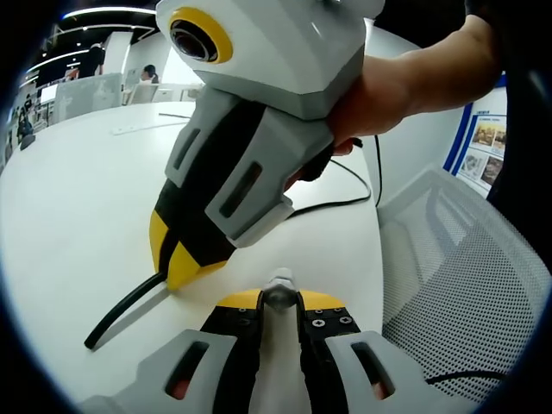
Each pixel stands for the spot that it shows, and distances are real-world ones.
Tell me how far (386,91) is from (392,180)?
2.524m

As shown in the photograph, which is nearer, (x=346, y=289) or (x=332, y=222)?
(x=346, y=289)

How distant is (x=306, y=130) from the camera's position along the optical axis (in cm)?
6.7

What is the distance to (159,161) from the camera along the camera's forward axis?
0.240m

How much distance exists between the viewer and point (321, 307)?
8.6 centimetres

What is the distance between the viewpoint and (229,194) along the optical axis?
81 millimetres

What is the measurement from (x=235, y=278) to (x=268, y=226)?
0.240ft

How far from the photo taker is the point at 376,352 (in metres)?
0.044

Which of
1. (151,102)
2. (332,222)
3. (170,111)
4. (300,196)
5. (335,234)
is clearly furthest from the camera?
(151,102)

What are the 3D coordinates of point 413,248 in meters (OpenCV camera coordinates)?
(0.207, 0.061, 0.222)

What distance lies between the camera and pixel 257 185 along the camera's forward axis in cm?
7.7

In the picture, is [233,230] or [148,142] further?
[148,142]

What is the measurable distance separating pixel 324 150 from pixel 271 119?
0.027 m

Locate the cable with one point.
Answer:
(124, 304)

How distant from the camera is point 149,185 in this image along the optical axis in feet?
0.609

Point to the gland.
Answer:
(279, 287)

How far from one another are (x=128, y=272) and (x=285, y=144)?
5.56 inches

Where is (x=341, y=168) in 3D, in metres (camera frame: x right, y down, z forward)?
(0.190, -0.125, 0.532)

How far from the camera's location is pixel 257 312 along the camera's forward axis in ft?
0.265
